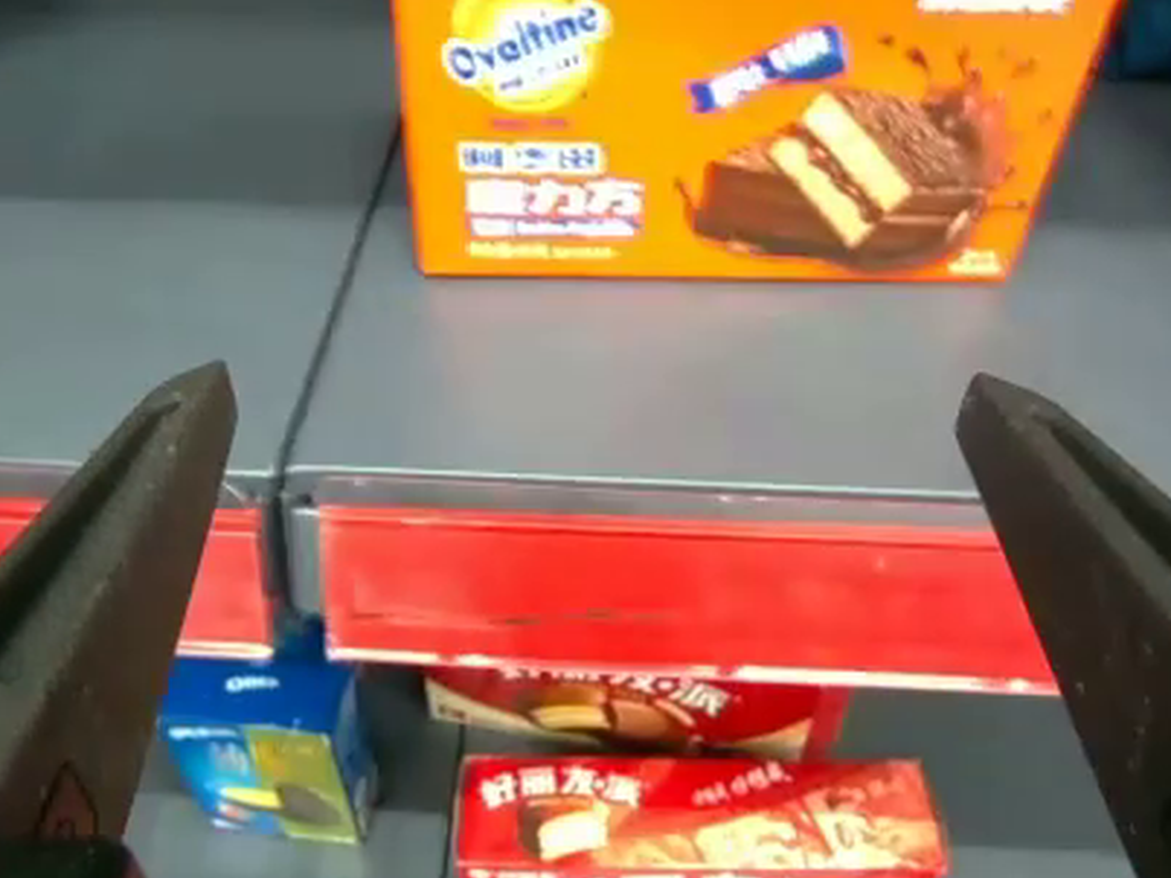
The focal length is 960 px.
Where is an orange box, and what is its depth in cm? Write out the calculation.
Pixel: (736, 91)
Endpoints: (402, 91), (1079, 91)
Span in the image = 1079 - 402 = 677 px
Real span ~ 18.5 cm
Depth = focal length * real span / span in the image = 960 * 18.5 / 677 = 26.2 cm
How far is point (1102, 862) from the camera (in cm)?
56.9
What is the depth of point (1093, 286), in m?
0.302
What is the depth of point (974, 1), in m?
0.250
